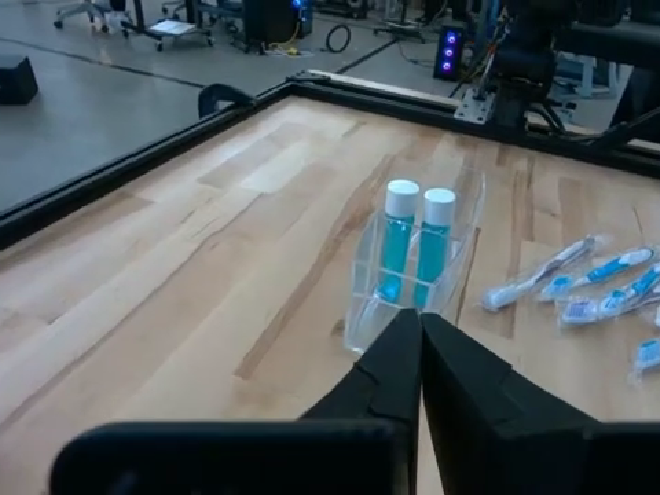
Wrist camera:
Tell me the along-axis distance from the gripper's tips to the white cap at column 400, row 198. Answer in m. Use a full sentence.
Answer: Moving straight along its axis, the tool tip reaches the level of the white cap at column 400, row 198 after 0.205 m.
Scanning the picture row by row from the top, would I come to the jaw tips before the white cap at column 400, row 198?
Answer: No.
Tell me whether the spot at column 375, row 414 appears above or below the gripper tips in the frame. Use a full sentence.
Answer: In the frame, the spot at column 375, row 414 is below the gripper tips.
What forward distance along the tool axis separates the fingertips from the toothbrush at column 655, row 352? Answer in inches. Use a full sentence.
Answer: To be level with the toothbrush at column 655, row 352, the gripper must still advance 7.2 in.
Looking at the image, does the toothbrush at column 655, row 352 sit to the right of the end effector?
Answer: Yes.
